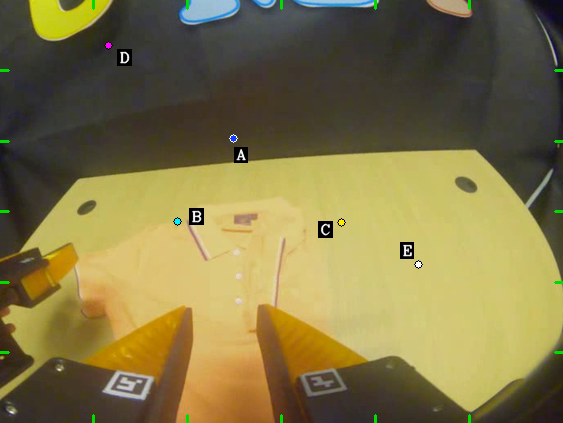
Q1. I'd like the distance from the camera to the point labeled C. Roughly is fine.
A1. 0.41 meters

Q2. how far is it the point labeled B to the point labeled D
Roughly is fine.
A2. 0.44 meters

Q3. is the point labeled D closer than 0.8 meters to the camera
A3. yes

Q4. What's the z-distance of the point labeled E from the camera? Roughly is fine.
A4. 0.33 meters

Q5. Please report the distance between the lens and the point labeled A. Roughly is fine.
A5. 0.53 meters

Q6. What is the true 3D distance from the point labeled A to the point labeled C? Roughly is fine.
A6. 0.30 meters

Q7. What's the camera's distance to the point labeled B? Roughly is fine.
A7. 0.44 meters

